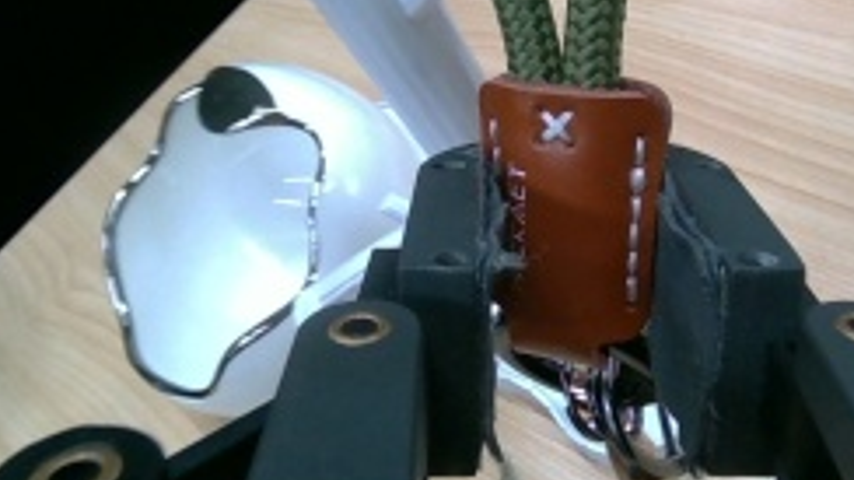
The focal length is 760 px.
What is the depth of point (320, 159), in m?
0.251
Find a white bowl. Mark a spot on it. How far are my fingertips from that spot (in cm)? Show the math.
Where the fingertips would meet: pixel (566, 212), depth ~ 11.2 cm
White bowl: pixel (264, 201), depth ~ 34.0 cm
Forward = object depth - fingertip depth = 34.0 - 11.2 = 22.8 cm
Right of the fingertips ~ -11.7 cm
Down from the fingertips ~ 0.9 cm
Straight-line distance = sqrt(forward**2 + right**2 + down**2) = sqrt(22.8**2 + (-11.7)**2 + 0.9**2) = 25.6 cm
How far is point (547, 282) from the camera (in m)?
0.093
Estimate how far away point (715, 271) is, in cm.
7.7
